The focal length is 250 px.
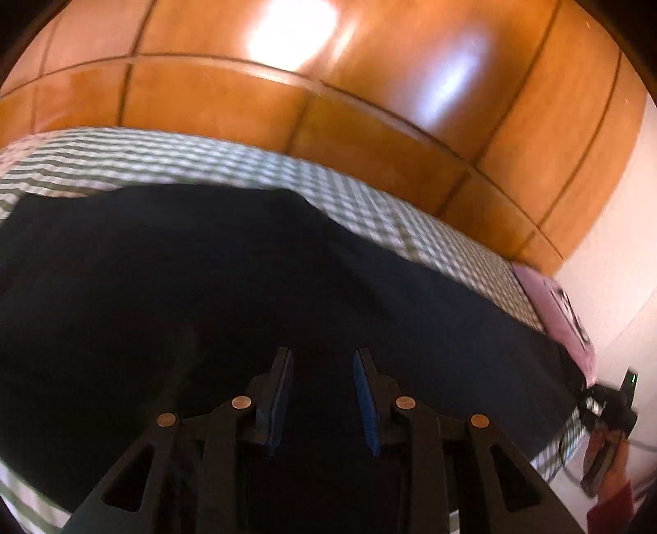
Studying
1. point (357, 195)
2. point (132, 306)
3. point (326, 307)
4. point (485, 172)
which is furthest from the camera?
point (485, 172)

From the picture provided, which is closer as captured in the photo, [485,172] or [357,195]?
[357,195]

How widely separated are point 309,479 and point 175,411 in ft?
0.257

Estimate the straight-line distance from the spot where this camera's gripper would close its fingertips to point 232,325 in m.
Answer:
0.063

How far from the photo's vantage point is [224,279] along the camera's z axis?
17.2 cm

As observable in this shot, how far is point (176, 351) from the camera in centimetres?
12.3

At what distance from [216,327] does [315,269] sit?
0.100 meters

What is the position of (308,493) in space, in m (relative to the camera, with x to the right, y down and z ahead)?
(-0.009, 0.108, 0.098)

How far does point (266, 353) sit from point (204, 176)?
0.225m

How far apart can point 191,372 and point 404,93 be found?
514 mm

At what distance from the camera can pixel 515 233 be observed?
2.017ft

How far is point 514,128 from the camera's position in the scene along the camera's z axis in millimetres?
382

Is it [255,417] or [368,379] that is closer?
[255,417]

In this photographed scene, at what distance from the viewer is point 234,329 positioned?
0.490ft

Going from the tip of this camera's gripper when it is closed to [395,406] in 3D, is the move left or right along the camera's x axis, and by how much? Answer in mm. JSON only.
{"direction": "right", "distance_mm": 23}

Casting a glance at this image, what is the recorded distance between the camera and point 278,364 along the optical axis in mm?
99

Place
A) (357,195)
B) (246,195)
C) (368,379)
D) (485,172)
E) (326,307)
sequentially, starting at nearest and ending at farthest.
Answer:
(368,379), (326,307), (246,195), (357,195), (485,172)

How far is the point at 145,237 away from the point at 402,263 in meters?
0.264

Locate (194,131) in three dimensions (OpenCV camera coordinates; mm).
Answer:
(-248, -289, 366)

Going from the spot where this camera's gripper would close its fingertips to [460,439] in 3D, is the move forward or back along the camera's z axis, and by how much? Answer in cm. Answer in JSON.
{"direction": "back", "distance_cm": 6.8}

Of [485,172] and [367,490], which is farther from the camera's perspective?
[485,172]

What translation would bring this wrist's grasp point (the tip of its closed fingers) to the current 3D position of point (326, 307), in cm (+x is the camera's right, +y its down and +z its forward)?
(0.1, -1.7, 6.4)

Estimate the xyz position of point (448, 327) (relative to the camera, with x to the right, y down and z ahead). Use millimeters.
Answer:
(131, 47, 247)

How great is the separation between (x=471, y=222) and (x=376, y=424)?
66.3 cm

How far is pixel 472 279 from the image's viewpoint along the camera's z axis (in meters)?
0.362

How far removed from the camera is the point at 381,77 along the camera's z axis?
0.331 m

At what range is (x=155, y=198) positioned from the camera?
197mm
